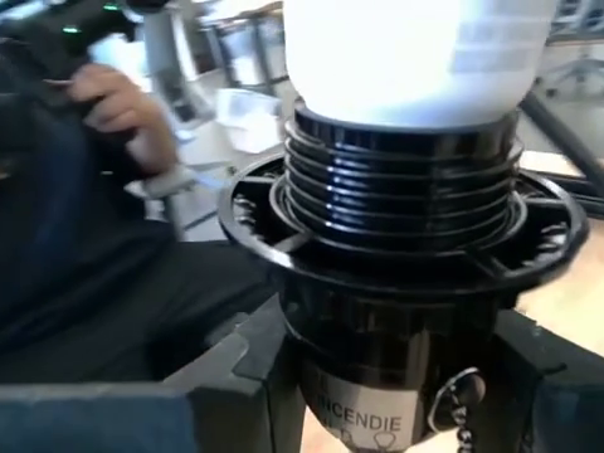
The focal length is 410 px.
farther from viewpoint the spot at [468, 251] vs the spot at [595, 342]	spot at [595, 342]
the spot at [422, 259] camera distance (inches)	2.4
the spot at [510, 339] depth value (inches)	2.6
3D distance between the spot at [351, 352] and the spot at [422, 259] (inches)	0.8
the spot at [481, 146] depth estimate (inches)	2.3
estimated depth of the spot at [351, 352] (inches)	2.6
